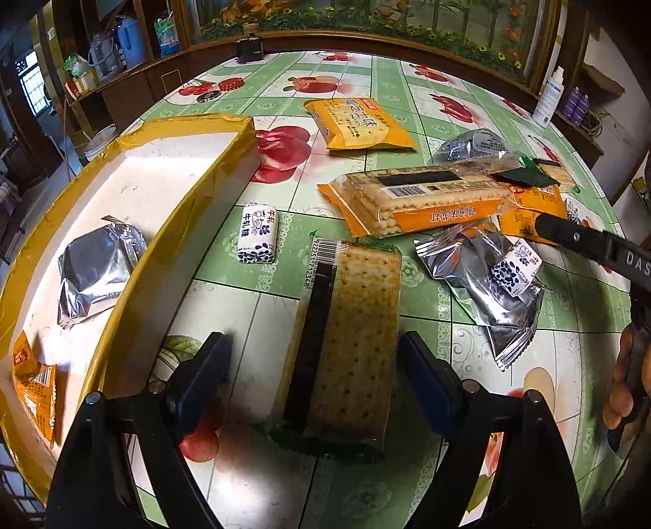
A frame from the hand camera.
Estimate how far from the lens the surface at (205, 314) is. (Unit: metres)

The depth is 0.125 metres.

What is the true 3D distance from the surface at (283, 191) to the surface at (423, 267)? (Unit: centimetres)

~10.6 centimetres

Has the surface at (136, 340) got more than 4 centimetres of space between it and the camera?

yes

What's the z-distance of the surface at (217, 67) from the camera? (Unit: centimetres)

35.7 centimetres.

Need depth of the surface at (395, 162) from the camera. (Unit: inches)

Depth: 7.3 inches.

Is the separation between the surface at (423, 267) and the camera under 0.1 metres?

no

